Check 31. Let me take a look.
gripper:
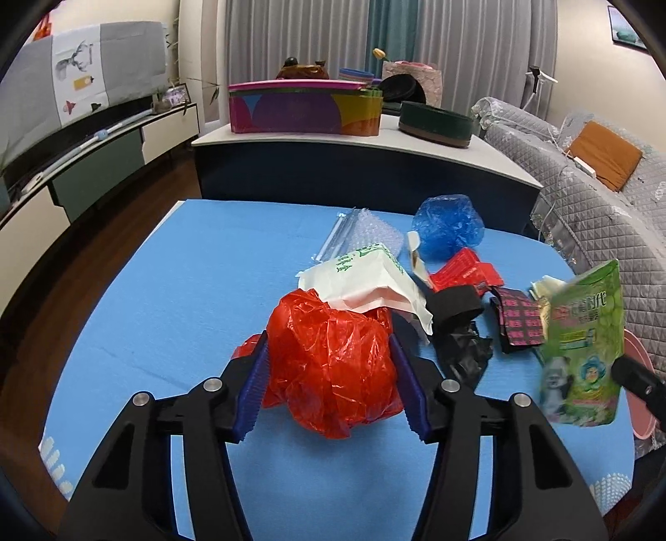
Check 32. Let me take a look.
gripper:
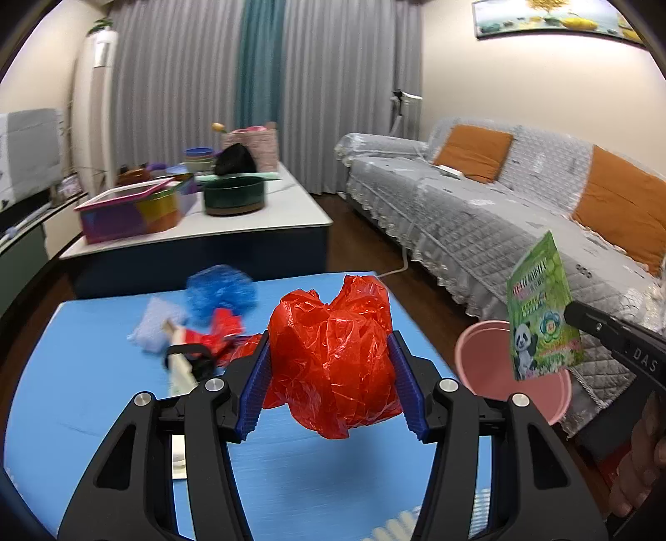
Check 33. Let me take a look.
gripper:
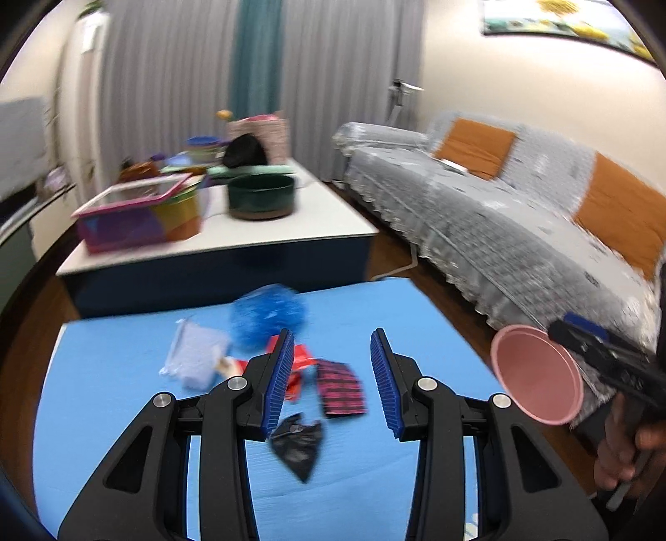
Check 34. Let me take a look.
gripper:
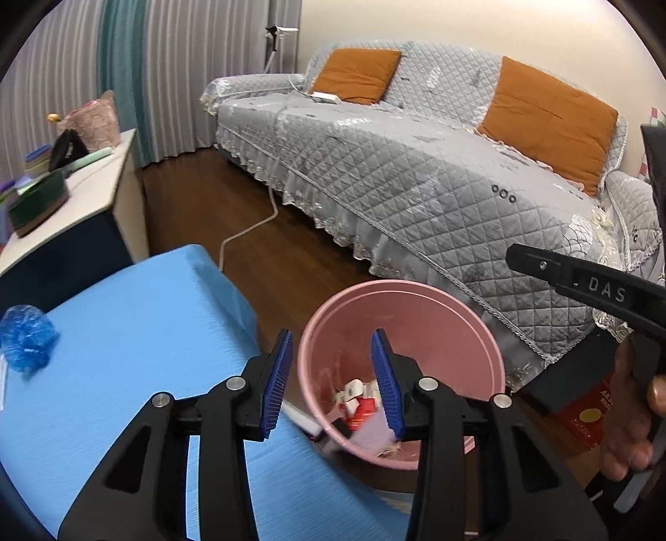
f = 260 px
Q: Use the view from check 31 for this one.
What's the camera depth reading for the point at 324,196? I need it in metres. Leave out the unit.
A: 0.37
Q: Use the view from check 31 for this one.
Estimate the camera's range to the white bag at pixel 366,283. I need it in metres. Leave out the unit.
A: 0.18
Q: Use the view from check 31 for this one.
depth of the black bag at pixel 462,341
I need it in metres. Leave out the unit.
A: 0.18
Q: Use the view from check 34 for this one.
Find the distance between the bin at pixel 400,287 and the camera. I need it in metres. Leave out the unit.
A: 0.35
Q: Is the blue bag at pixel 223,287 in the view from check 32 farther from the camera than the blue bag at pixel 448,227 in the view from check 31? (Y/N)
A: Y.
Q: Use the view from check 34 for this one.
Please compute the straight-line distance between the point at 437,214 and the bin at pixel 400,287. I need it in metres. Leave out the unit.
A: 0.21
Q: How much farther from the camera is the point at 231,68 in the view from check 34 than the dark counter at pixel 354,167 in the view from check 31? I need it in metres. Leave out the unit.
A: 1.12
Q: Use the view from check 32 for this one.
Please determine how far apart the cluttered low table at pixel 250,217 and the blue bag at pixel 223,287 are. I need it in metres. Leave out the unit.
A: 0.18
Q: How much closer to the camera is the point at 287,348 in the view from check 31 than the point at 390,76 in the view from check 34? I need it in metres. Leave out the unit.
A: 0.89
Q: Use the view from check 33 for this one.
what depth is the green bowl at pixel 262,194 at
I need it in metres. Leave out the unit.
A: 0.40
